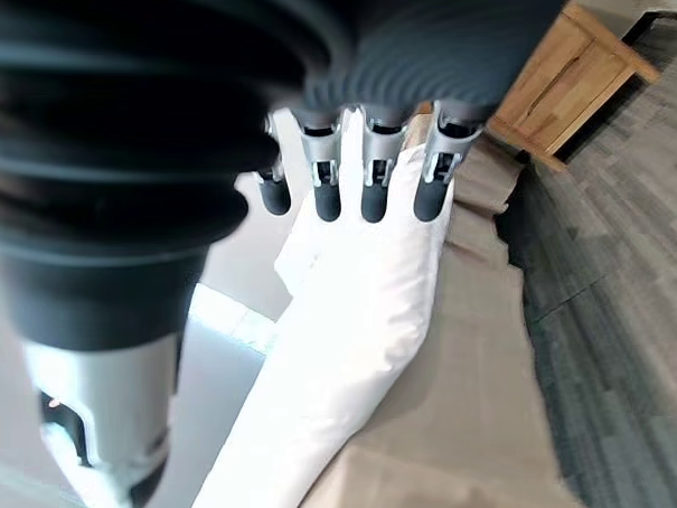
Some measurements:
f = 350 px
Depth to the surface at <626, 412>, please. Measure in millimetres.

674 millimetres

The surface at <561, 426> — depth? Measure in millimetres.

771 millimetres

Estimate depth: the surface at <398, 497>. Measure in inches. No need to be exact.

14 inches

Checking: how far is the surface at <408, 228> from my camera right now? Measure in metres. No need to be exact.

0.59 metres

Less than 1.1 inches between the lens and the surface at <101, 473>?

no

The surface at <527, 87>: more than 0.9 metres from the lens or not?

yes

